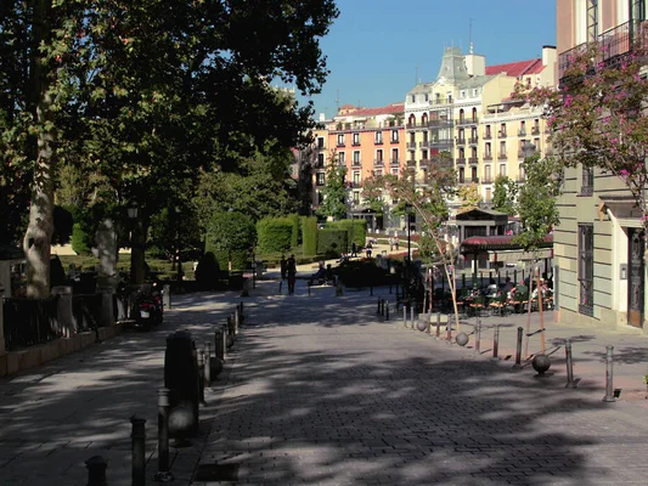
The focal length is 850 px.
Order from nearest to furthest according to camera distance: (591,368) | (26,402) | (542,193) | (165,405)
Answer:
(165,405), (26,402), (591,368), (542,193)

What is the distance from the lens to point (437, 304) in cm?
3172

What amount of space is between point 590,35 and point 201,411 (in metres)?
18.8

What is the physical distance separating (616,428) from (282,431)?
418 cm

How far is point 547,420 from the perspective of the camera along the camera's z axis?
1102 cm

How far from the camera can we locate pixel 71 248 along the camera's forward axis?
7853cm

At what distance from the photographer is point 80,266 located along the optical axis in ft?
178

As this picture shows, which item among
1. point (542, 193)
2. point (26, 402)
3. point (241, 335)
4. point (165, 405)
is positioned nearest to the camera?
point (165, 405)

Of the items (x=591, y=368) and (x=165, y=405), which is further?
(x=591, y=368)

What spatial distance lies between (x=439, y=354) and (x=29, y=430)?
1114 centimetres

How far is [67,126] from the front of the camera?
68.0 feet

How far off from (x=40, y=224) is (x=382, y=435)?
1254 cm

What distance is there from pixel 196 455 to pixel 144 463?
216 cm

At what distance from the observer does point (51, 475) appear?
8.09m

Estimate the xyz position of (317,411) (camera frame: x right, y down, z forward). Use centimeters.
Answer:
(-8, 230, 1158)

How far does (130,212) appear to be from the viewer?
29.8 metres

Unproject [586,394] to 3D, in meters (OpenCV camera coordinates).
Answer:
(4.17, 2.40, 13.49)

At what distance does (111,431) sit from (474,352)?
1096cm

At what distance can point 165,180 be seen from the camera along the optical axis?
29.2 m

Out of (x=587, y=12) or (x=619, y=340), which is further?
(x=587, y=12)

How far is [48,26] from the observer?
18.7m

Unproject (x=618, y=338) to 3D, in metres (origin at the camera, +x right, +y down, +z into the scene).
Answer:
(7.67, 2.49, 22.20)

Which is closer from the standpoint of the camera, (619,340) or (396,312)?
(619,340)
